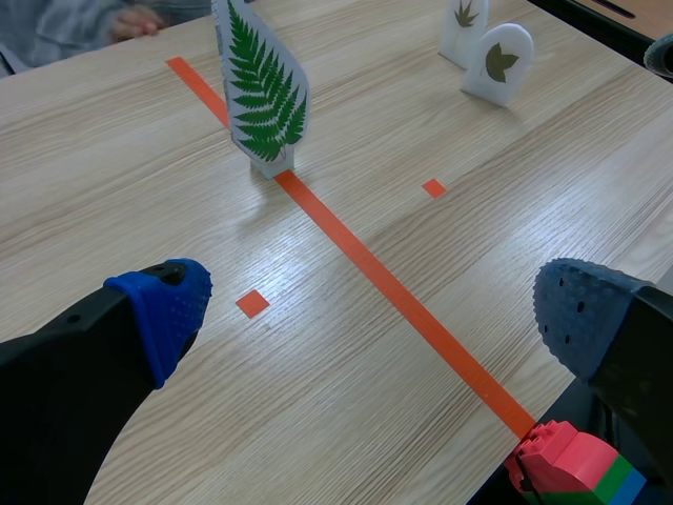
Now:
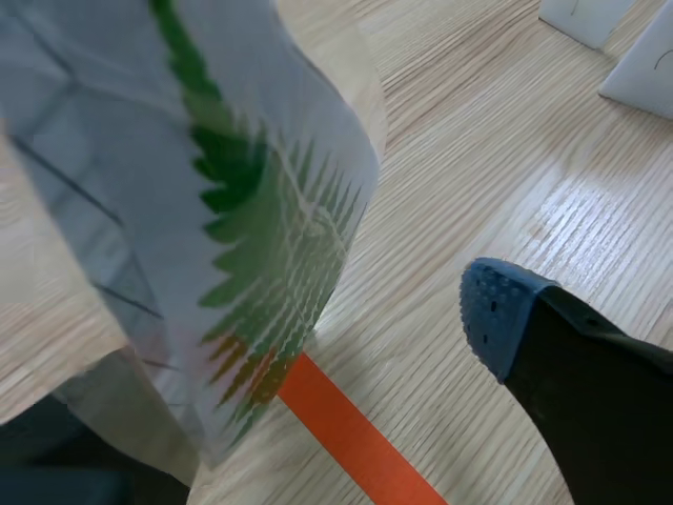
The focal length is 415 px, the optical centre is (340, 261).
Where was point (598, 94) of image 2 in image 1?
[460, 89]
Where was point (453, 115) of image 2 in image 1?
[379, 92]
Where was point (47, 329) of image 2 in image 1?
[184, 152]
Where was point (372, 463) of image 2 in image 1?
[314, 207]
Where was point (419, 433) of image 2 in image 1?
[336, 201]
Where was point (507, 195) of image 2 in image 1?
[398, 126]
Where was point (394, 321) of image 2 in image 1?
[333, 165]
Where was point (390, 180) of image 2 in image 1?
[341, 115]
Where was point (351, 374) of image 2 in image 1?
[310, 179]
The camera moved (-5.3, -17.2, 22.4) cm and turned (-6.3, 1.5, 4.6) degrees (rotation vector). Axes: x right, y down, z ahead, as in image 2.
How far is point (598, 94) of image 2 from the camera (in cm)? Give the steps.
Same point in image 1: (460, 89)
Lens distortion: small
Without the rotation = (460, 89) rotated by (6.3, -1.5, -4.6) degrees = (438, 25)
Parallax in x = 438 − 598 = -160 px
Pixels from centre = 438 − 340 = 98 px
Depth = (focal length × move right − pixels from centre × move ahead) ÷ parallax = (415 × (-5.3) − 98 × 22.4) ÷ (-160) = (-2199.5 − 2195.2) ÷ (-160) = -4394.7 ÷ (-160) = 27.5 cm
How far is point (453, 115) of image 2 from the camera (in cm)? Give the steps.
Same point in image 1: (379, 92)
Lens distortion: small
Without the rotation = (379, 92) rotated by (6.3, -1.5, -4.6) degrees = (354, 34)
Parallax in x = 354 − 453 = -99 px
Pixels from centre = 354 − 340 = 14 px
Depth = (focal length × move right − pixels from centre × move ahead) ÷ parallax = (415 × (-5.3) − 14 × 22.4) ÷ (-99) = (-2199.5 − 313.6) ÷ (-99) = -2513.1 ÷ (-99) = 25.4 cm
